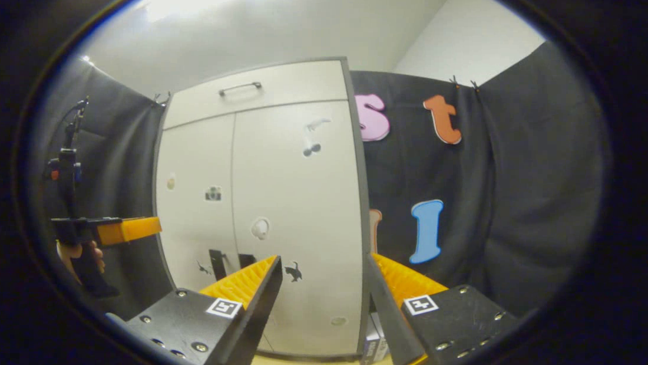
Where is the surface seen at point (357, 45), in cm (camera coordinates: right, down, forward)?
(45.1, -202.5, 183.5)

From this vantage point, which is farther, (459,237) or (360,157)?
(459,237)

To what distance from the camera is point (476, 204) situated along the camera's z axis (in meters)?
0.632

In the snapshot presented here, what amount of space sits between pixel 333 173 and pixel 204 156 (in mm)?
285

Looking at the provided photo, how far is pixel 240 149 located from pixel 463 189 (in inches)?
32.91

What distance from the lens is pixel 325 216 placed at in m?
0.337

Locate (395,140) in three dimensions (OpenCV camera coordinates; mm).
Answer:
(286, -188, 701)

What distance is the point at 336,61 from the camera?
41.4 cm

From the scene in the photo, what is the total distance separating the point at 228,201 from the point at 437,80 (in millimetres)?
1228

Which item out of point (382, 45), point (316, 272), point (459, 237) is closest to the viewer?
point (316, 272)

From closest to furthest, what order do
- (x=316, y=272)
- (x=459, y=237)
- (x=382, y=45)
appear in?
(x=316, y=272) < (x=459, y=237) < (x=382, y=45)

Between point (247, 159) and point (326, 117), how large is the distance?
0.186 meters

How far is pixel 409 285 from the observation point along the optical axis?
91 mm

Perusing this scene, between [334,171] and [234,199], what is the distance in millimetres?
205

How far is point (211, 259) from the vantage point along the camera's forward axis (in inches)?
11.92

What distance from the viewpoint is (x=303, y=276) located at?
324 millimetres

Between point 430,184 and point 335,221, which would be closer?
point 335,221

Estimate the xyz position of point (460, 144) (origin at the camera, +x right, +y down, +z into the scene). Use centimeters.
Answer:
(62.9, -19.2, 69.1)

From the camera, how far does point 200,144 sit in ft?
1.191

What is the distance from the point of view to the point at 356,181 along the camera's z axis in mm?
346

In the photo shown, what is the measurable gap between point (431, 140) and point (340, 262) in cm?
67.5

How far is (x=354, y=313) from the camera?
31.4 centimetres
